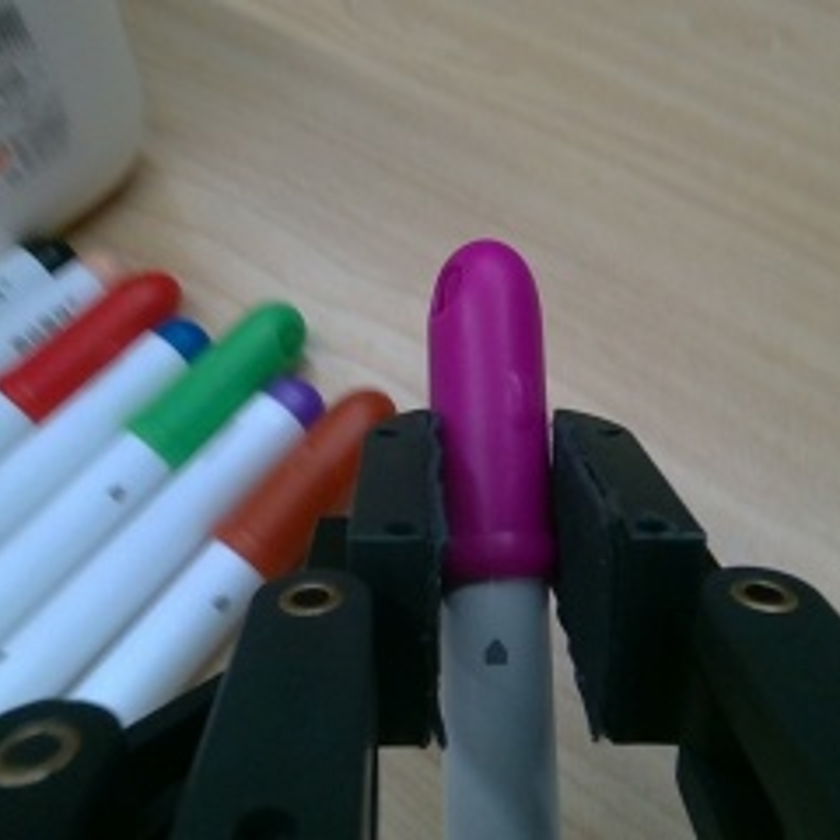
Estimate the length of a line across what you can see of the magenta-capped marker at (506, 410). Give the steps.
Real span ~ 1.4 cm
Edges: (439, 414), (544, 408)
Apparent span = sqrt((544 - 439)**2 + (414 - 408)**2) = 105 px
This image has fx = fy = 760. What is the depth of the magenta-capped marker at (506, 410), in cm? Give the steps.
Distance = focal length * real span / apparent span = 760 * 1.4 / 105 = 10.1 cm
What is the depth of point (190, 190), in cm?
22.0
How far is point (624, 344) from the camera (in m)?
0.189
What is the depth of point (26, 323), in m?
0.176
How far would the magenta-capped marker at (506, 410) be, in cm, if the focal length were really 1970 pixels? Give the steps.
Distance = focal length * real span / apparent span = 1970 * 1.4 / 105 = 26.3 cm
